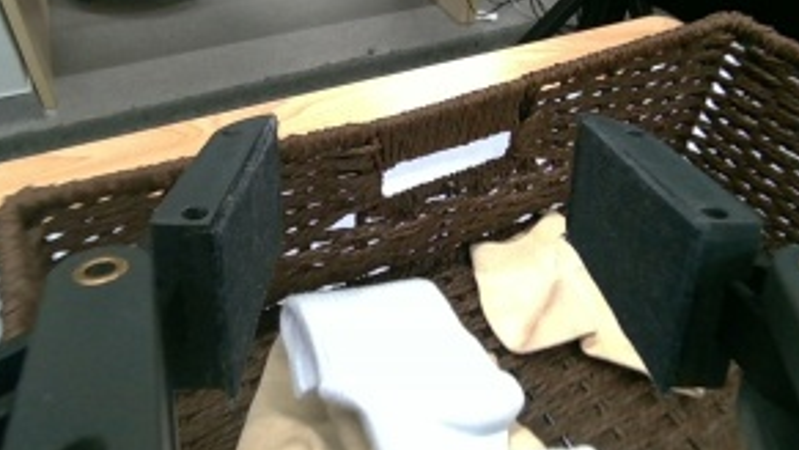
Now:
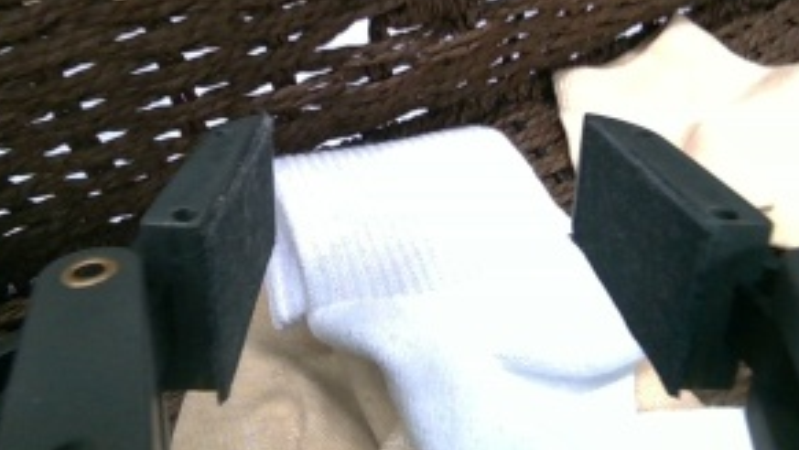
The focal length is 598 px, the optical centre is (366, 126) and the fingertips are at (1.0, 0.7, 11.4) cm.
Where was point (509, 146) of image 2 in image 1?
[440, 292]
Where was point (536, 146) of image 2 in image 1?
[459, 294]
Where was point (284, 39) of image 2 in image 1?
[307, 224]
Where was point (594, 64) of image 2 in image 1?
[498, 240]
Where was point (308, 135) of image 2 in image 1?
[314, 282]
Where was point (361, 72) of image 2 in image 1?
[349, 243]
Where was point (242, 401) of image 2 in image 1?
[274, 444]
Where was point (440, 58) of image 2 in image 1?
[397, 236]
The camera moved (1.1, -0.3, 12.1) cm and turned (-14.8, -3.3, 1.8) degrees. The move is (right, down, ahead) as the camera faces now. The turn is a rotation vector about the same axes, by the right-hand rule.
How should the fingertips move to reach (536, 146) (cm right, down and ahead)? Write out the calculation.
Match in image 1: (459, 294)
Lens distortion: small
With the camera's turn undone = (459, 294) rotated by (14.8, 3.3, -1.8) degrees = (493, 133)
Shift in x = 493 - 536 = -43 px
Pixels from centre = 493 - 366 = 127 px
Depth = (focal length × move right - pixels from centre × move ahead) / shift = (598 × 1.1 - 127 × 12.1) / (-43) = (657.8 - 1536.7) / (-43) = -878.9 / (-43) = 20.4 cm
Right of the camera = (x - centre x) × depth / focal length = (536 - 366) × 20.4 / 598 = 5.8 cm
Down from the camera = (y - centre y) × depth / focal length = (146 - 126) × 20.4 / 598 = 0.7 cm
From the fingertips = (right, down, depth) - fingertips = (5.8, 0.7, 20.4) - (1.0, 0.7, 11.4) = (4.8, 0.0, 9.0) cm
Would the fingertips close on that exact spot? no
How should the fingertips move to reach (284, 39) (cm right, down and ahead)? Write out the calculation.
Match in image 1: (307, 224)
Lens distortion: small
With the camera's turn undone = (307, 224) rotated by (14.8, 3.3, -1.8) degrees = (343, 70)
Shift in x = 343 - 284 = 59 px
Pixels from centre = 343 - 366 = -23 px
Depth = (focal length × move right - pixels from centre × move ahead) / shift = (598 × 1.1 - (-23) × 12.1) / 59 = (657.8 - (-278.3)) / 59 = 936.1 / 59 = 15.9 cm
Right of the camera = (x - centre x) × depth / focal length = (284 - 366) × 15.9 / 598 = -2.2 cm
Down from the camera = (y - centre y) × depth / focal length = (39 - 126) × 15.9 / 598 = -2.3 cm
From the fingertips = (right, down, depth) - fingertips = (-2.2, -2.3, 15.9) - (1.0, 0.7, 11.4) = (-3.2, -3.0, 4.5) cm
Would the fingertips close on that exact spot? no
